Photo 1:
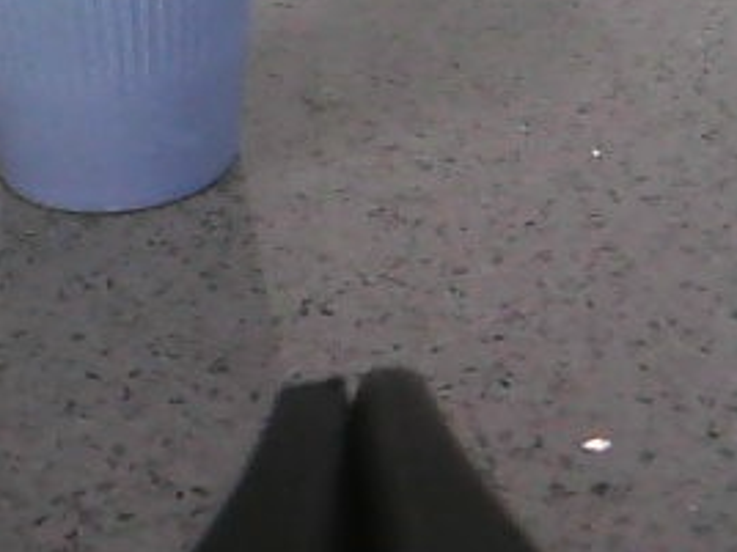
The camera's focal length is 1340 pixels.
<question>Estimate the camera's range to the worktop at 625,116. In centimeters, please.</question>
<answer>33.9</answer>
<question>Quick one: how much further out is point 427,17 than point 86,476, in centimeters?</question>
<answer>16.7</answer>
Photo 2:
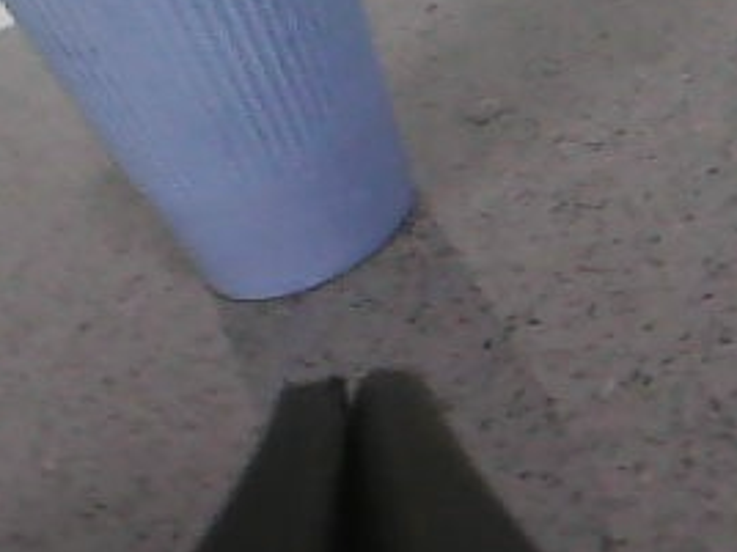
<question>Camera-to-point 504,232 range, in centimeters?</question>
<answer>29.5</answer>
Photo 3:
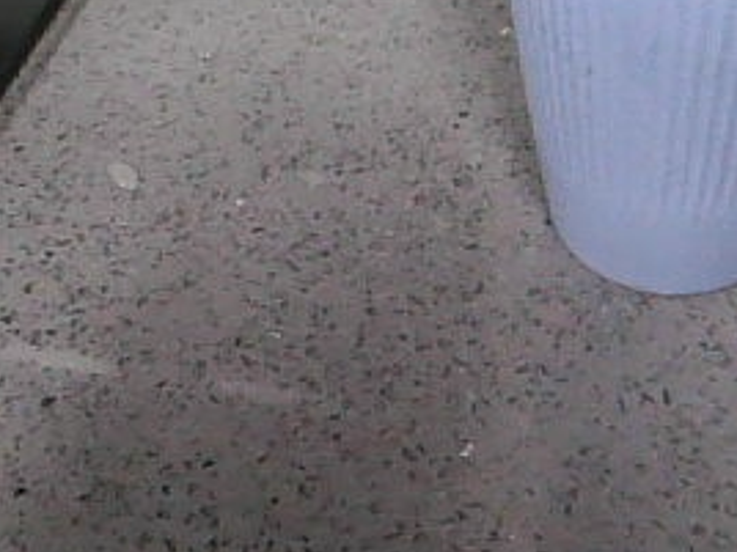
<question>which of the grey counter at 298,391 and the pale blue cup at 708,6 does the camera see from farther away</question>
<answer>grey counter</answer>
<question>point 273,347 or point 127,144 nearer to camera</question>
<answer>point 273,347</answer>
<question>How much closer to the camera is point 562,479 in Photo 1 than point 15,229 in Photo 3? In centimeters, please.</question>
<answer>11.6</answer>
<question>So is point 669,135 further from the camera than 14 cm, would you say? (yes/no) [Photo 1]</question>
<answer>Yes.</answer>
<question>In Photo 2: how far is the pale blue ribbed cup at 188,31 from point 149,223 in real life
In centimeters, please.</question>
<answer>11.5</answer>
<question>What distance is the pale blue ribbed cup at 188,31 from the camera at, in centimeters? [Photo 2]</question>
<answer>26.3</answer>
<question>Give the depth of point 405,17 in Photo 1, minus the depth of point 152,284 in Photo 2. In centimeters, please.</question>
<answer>5.5</answer>
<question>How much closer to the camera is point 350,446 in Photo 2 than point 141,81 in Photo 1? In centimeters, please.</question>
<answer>17.7</answer>
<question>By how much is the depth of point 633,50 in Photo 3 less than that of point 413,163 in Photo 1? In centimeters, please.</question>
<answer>7.6</answer>
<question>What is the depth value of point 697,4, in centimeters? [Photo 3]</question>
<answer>22.7</answer>
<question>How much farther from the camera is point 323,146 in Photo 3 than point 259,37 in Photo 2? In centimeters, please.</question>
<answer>8.4</answer>
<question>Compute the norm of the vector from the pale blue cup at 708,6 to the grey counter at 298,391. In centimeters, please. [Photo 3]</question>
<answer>12.8</answer>
